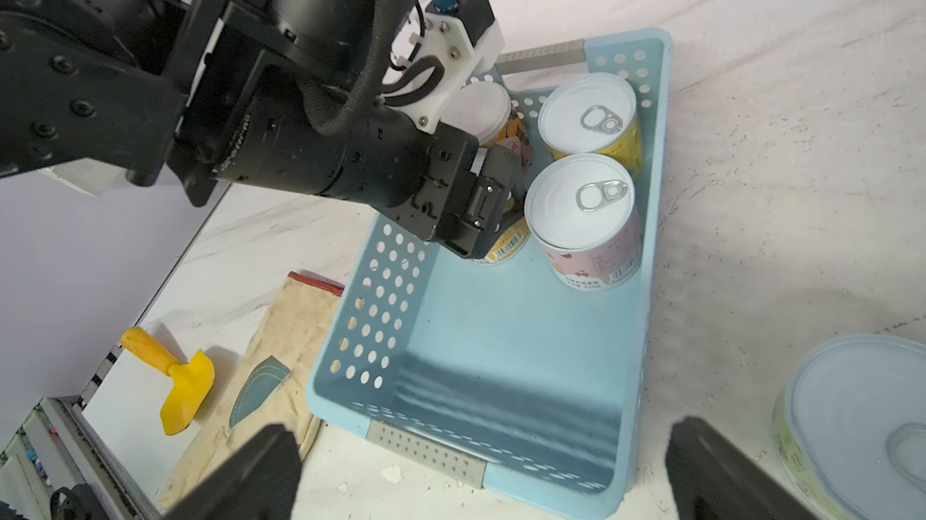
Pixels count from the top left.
1. The gripper should point straight at the green tin at 907,447. How far must it move in each in-plane direction?
A: left: 6.7 inches, up: 2.6 inches
B: left: 6.7 inches, down: 2.6 inches
C: right: 6.7 inches, down: 2.6 inches
D: right: 6.7 inches, up: 2.6 inches
C: right: 6.7 inches, down: 2.6 inches
2. how much further does the gripper need to advance to be level with the green tin at 907,447
A: 3.7 inches
B: 14.8 inches
C: 7.3 inches
D: 1.8 inches
D: 1.8 inches
